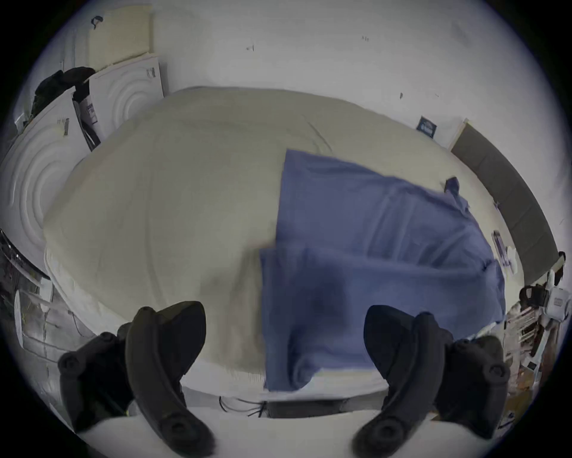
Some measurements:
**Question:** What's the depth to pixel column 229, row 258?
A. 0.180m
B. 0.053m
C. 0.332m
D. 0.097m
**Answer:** A.

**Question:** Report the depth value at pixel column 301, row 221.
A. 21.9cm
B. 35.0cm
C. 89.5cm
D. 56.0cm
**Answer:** A.

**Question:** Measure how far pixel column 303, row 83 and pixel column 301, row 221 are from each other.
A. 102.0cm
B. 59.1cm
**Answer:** A.

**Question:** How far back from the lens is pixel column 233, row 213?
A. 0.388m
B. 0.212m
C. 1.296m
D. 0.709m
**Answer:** B.

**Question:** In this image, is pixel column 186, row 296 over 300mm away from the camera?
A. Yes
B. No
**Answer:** B.

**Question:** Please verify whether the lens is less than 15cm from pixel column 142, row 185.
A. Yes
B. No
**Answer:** B.

